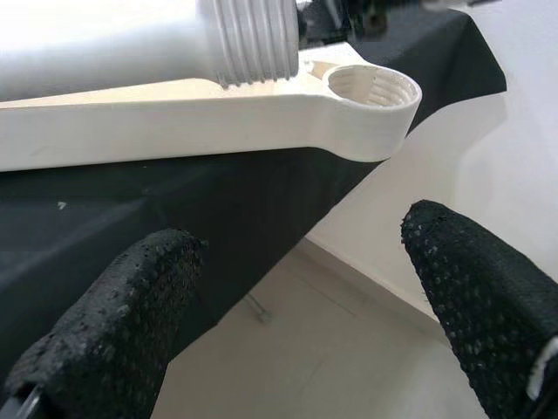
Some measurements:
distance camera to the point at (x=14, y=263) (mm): 144
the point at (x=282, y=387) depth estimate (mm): 792
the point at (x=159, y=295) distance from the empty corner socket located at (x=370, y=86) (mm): 193
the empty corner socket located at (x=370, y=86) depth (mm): 222
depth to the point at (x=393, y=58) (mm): 322
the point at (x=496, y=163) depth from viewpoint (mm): 552
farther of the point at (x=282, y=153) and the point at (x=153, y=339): point at (x=282, y=153)
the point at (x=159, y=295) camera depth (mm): 73
